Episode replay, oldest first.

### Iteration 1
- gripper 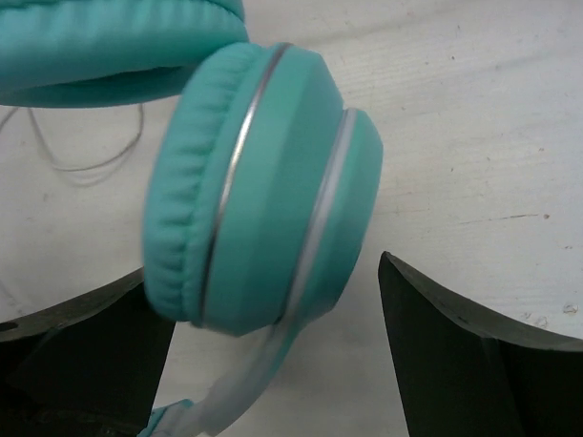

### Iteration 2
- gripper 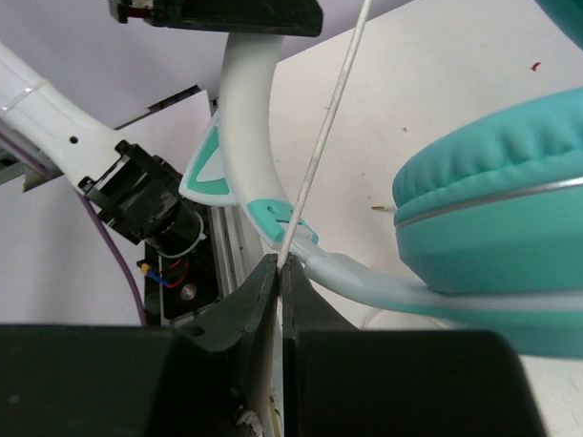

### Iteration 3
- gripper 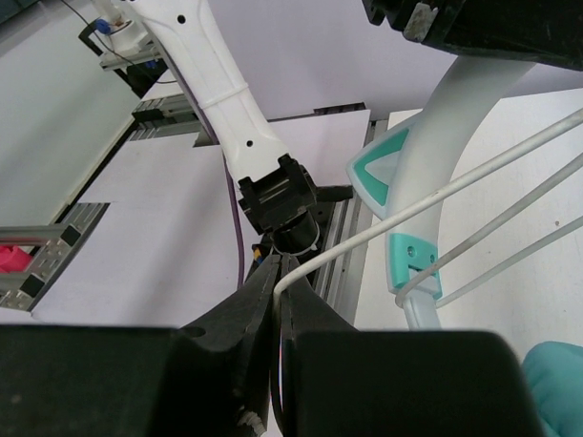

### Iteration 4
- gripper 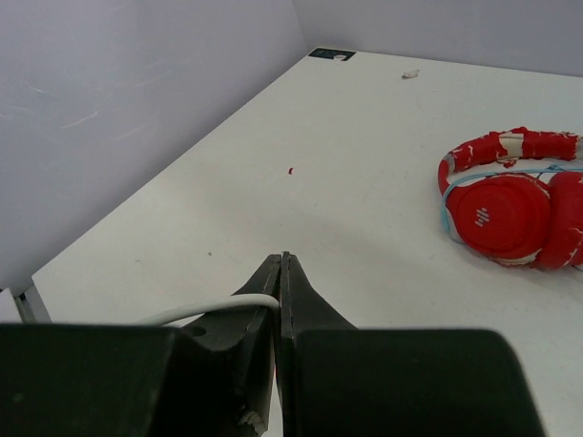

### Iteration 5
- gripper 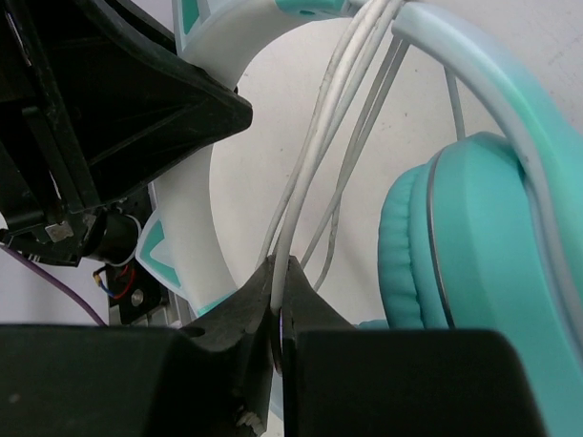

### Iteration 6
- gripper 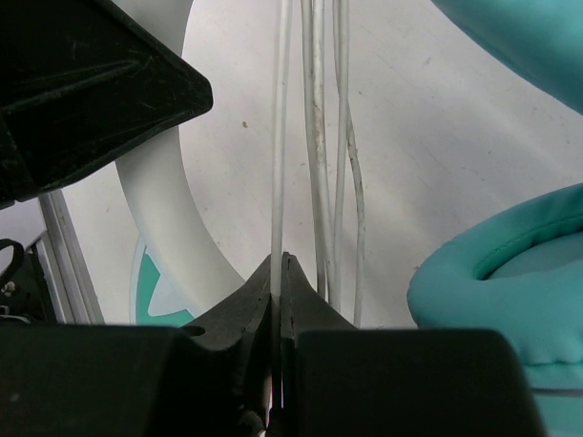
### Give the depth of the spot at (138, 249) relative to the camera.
341 mm.

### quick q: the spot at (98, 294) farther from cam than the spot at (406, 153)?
Yes.

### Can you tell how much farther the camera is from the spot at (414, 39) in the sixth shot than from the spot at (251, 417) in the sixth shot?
212 mm.

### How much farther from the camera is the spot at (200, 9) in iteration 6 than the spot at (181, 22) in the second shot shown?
242 mm.

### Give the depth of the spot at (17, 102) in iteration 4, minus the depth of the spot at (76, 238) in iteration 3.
-184 mm.

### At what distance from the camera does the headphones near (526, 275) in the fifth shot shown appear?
78 mm.

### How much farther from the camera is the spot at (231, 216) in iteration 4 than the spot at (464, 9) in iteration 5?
184 mm.

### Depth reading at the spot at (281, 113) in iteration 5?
427 mm.

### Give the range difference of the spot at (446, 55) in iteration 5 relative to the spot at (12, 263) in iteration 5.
-543 mm.

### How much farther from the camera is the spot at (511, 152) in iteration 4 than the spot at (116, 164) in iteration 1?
172 mm.

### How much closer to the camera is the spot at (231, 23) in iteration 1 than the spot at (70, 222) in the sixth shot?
298 mm.

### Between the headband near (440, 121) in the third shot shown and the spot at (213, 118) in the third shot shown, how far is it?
250 mm.

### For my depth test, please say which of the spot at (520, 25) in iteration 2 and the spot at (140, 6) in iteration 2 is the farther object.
The spot at (520, 25) in iteration 2.

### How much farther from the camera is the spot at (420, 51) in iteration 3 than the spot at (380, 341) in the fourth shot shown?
547 mm.

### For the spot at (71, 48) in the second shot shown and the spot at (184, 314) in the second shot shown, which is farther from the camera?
The spot at (71, 48) in the second shot shown.

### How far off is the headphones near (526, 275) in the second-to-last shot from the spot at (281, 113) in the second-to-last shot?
379 mm.

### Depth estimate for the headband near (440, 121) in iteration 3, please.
155 mm.

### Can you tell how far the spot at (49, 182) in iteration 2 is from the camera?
661 mm.

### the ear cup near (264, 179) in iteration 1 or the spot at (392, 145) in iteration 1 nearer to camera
The ear cup near (264, 179) in iteration 1.

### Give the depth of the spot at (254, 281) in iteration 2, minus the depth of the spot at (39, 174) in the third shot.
-1958 mm.

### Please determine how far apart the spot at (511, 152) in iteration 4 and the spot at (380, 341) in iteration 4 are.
473 mm.

